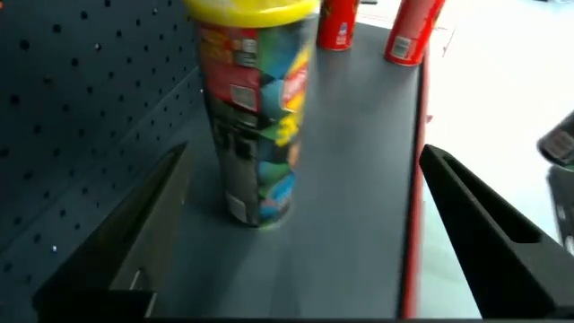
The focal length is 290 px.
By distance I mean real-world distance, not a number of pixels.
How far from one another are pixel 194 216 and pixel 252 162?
12.0 centimetres

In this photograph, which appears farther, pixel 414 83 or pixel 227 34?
pixel 414 83

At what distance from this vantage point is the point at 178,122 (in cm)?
37.7

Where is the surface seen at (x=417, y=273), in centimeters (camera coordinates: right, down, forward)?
(11.7, 9.4, 26.1)

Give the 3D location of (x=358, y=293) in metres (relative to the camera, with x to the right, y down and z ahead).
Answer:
(0.061, 0.106, 0.248)

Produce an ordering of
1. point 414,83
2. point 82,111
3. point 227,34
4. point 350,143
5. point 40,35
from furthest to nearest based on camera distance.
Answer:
point 414,83 → point 350,143 → point 82,111 → point 40,35 → point 227,34

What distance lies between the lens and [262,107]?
173 millimetres

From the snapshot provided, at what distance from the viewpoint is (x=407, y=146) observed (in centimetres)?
36.5

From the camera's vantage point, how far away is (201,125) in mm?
384

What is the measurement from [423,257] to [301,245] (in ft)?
0.384

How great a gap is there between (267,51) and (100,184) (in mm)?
232

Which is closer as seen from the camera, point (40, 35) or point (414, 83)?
point (40, 35)

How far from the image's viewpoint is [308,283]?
0.830 feet

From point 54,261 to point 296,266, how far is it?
0.696 ft

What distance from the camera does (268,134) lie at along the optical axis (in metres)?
0.190

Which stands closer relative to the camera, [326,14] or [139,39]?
[139,39]

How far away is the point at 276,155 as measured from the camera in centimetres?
20.8

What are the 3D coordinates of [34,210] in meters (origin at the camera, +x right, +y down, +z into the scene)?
(-0.197, 0.033, 0.229)

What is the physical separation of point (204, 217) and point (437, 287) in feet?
0.747

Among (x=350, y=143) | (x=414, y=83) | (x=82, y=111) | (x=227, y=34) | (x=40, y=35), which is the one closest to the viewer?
(x=227, y=34)

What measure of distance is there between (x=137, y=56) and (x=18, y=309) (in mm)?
240

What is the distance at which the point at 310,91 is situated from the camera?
0.440 m

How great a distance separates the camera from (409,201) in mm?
311
